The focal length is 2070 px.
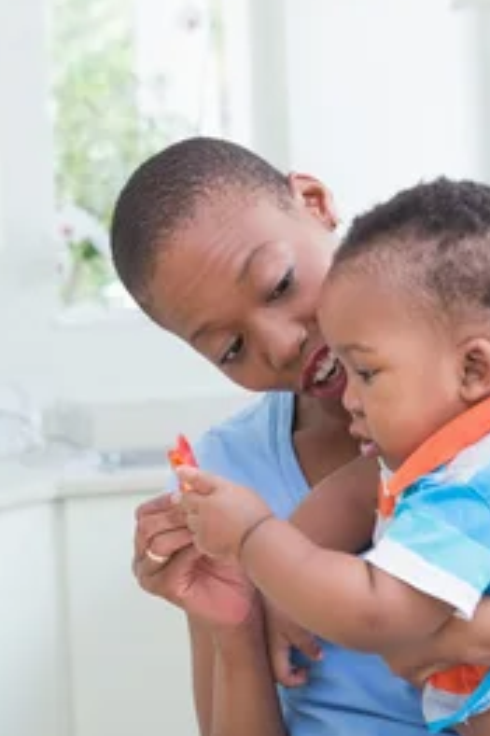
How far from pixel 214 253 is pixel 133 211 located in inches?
3.8

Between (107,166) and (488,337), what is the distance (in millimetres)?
3347

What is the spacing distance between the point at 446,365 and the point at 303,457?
0.32 metres

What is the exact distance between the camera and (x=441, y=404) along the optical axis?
60.5 inches

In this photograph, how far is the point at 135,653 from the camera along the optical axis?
4099mm

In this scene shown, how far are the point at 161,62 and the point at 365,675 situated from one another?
3.36 metres

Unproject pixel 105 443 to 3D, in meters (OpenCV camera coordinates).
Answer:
(-0.31, 0.17, 4.57)

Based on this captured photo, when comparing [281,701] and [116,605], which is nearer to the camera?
[281,701]

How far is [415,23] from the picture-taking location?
16.2 feet

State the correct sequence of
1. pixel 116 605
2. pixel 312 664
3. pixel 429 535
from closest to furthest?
pixel 429 535, pixel 312 664, pixel 116 605

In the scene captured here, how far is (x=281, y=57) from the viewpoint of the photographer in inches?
191

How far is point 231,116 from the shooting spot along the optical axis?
195 inches

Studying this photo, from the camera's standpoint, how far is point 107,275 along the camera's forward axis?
480 centimetres

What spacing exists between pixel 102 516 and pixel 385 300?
254 cm

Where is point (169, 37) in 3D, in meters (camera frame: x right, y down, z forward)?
(-0.18, -0.79, 4.92)

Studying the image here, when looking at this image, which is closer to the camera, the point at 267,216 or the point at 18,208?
the point at 267,216

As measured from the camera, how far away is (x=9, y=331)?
4675 mm

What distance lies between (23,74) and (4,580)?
1.31 meters

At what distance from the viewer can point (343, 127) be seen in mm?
4890

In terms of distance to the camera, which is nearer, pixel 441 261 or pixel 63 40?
pixel 441 261

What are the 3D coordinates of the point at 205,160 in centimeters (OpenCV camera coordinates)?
(-3, -17, 174)

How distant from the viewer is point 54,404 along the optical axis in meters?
4.71

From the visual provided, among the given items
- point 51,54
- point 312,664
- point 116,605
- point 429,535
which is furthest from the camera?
point 51,54
